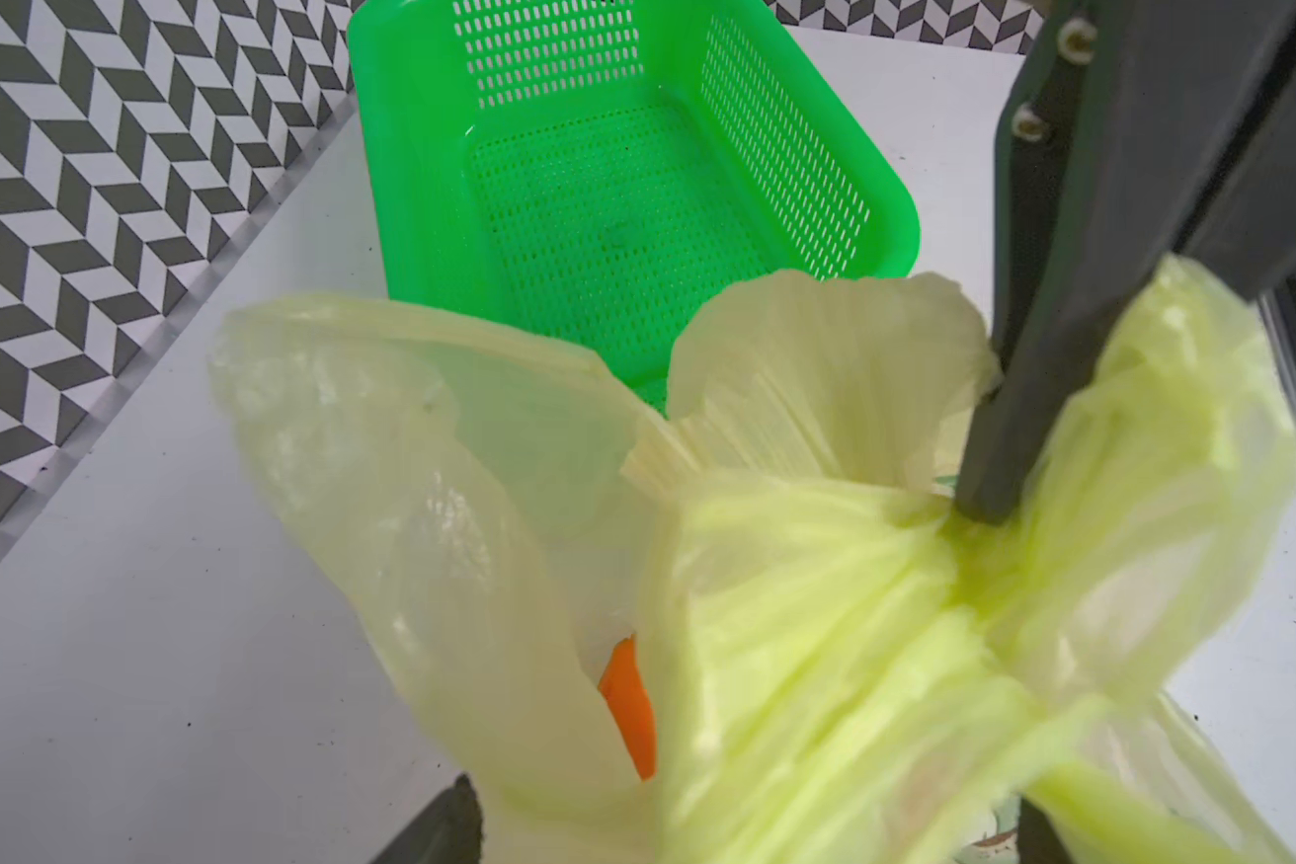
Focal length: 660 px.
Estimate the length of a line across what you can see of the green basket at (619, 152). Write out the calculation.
Physical size ≈ 25.8 cm
Opposite edges: (377, 214), (866, 136)
Size in the image = sqrt((866 - 377)^2 + (214 - 136)^2) = 495 px
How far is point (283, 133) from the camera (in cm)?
50.0
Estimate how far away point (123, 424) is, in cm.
39.5
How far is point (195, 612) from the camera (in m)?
0.339
